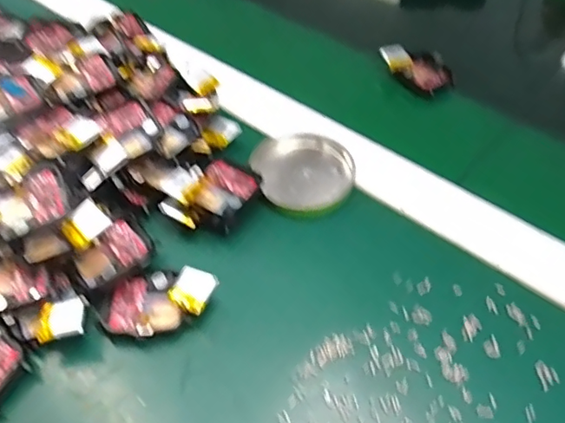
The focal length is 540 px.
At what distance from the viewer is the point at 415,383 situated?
0.865 ft

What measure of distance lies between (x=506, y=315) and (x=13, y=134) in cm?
29.2

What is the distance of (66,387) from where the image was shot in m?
0.265

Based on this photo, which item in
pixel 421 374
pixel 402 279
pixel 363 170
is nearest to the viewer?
pixel 421 374

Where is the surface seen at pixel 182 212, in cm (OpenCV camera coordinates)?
(-5.8, 0.1, 31.1)

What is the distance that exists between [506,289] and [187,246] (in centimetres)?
18.4

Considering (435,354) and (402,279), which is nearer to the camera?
(435,354)

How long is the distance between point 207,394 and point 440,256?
15.2 centimetres

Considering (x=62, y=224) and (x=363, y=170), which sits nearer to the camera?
(x=62, y=224)

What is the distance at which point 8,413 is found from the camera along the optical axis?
0.848 feet

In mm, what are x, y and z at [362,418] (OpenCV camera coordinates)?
(38, 98, 253)

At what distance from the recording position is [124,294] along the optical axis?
0.938ft

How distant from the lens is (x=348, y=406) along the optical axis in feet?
0.843

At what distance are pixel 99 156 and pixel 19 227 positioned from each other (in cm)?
5.8

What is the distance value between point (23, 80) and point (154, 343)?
174mm

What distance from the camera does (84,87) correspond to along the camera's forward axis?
34.5cm

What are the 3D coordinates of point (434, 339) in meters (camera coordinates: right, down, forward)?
(0.079, 0.067, 0.279)

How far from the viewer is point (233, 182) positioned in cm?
32.6

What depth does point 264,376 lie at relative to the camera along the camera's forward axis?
0.874ft

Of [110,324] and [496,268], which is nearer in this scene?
[110,324]

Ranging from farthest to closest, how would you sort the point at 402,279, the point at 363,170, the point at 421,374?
the point at 363,170 → the point at 402,279 → the point at 421,374

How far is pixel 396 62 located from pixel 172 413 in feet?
1.001

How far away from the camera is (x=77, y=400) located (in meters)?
0.260
